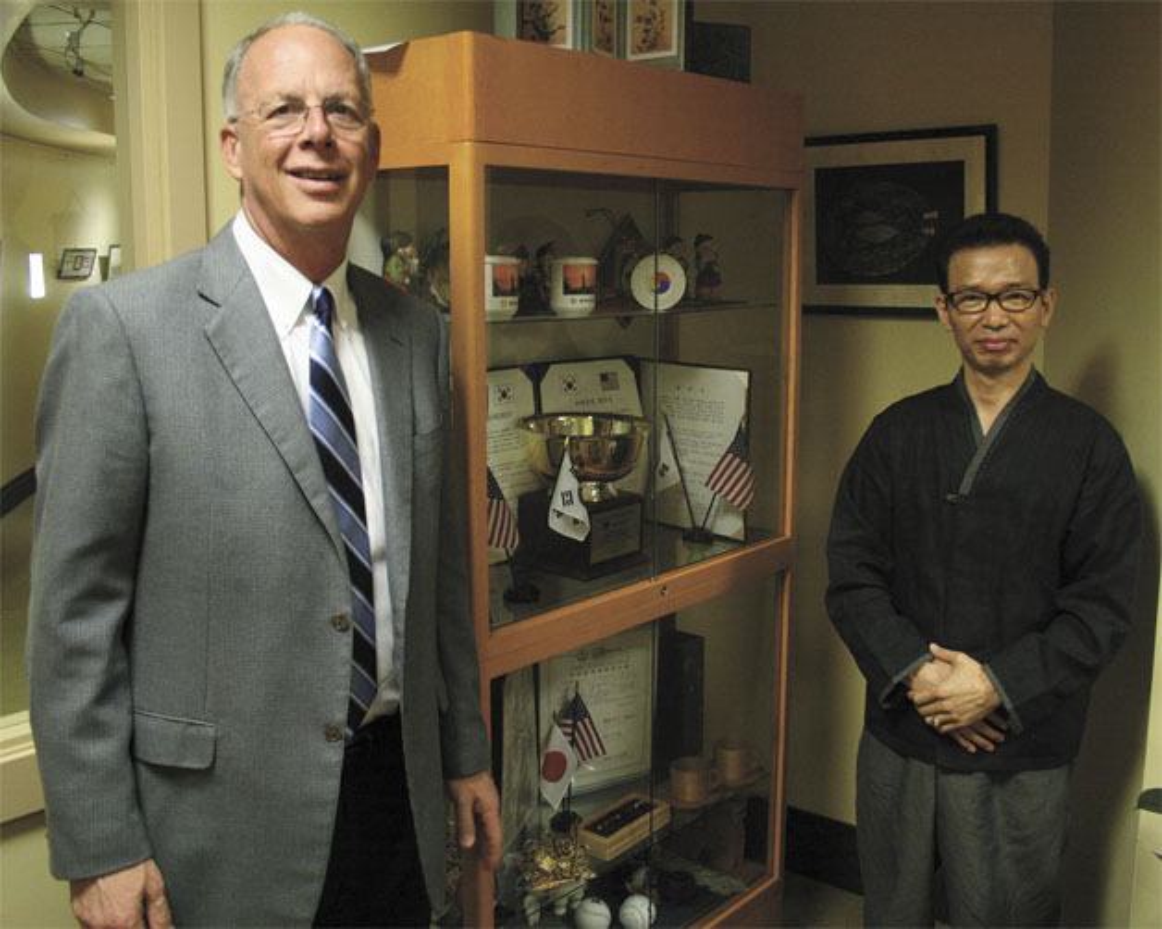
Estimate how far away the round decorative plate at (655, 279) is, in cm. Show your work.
Edges: (659, 252), (658, 313)
Physical size: about 11.6 cm
Apparent size = sqrt((659 - 658)^2 + (313 - 252)^2) = 61 px
Focal length: about 1190 px
Depth = focal length * physical size / apparent size = 1190 * 11.6 / 61 = 226.3 cm
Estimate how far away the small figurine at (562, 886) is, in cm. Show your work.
Edges: (558, 835), (558, 916)
Physical size: about 15.2 cm
Apparent size = 916 - 835 = 81 px
Depth = focal length * physical size / apparent size = 1190 * 15.2 / 81 = 223.3 cm
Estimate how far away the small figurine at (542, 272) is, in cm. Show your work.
Edges: (543, 242), (538, 312)
Physical size: about 12.1 cm
Apparent size = sqrt((543 - 538)^2 + (312 - 242)^2) = 70 px
Depth = focal length * physical size / apparent size = 1190 * 12.1 / 70 = 205.7 cm
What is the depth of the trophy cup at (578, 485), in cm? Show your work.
Edges: (582, 412), (582, 579)
Physical size: about 30.9 cm
Apparent size = 579 - 412 = 167 px
Depth = focal length * physical size / apparent size = 1190 * 30.9 / 167 = 220.2 cm
